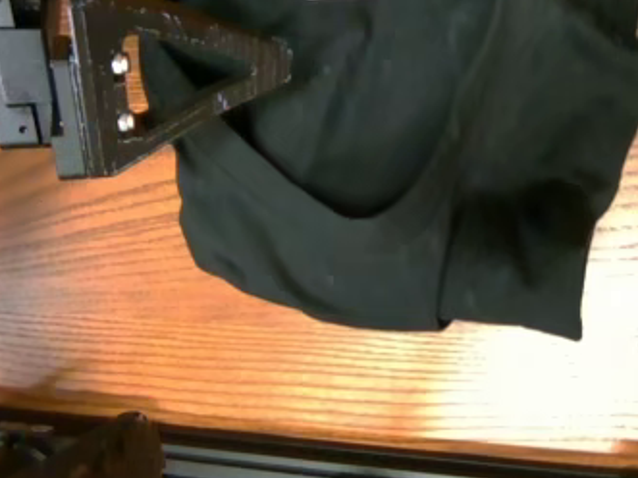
distance camera the spot at pixel (274, 141)
(in cm) Tell me briefly.
Somewhere near 31.1 centimeters.

I'd like the distance from the camera to the spot at pixel (434, 426). (in cm) Answer in a sentence.
I'd estimate 38.3 centimeters.

Need depth of the spot at pixel (561, 0) from the camera. (in cm) Answer in a sentence.
I'd say 24.7 centimeters.

Could you estimate how far the spot at pixel (428, 261) is from the camera, in cm? Answer in a sentence.
It's about 30.6 centimeters away.

Is the spot at pixel (320, 450) more remote from the camera than the spot at pixel (378, 83)?
yes

How far is the spot at pixel (159, 382) from where the picture was taken, in cm? Answer in a sentence.
The depth is 45.5 centimeters.

I'm wondering how far the spot at pixel (428, 261) is from the spot at pixel (378, 83). (in cm) Answer in a sentence.
That's roughly 8.9 centimeters.

